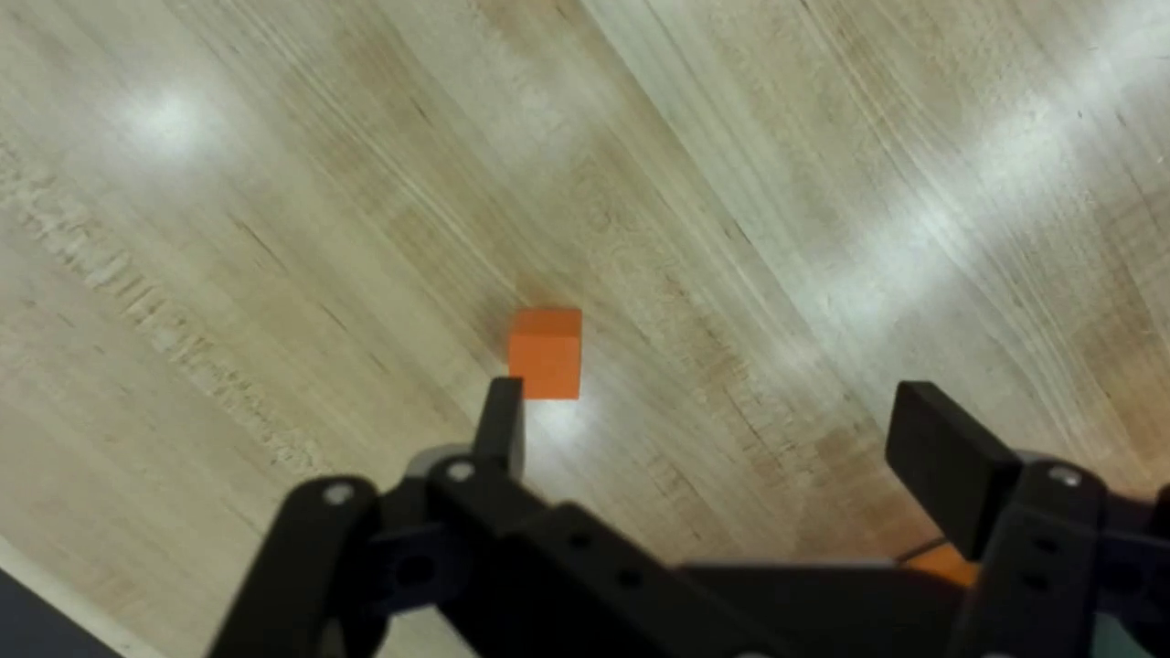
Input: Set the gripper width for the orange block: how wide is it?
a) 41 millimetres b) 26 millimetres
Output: b)
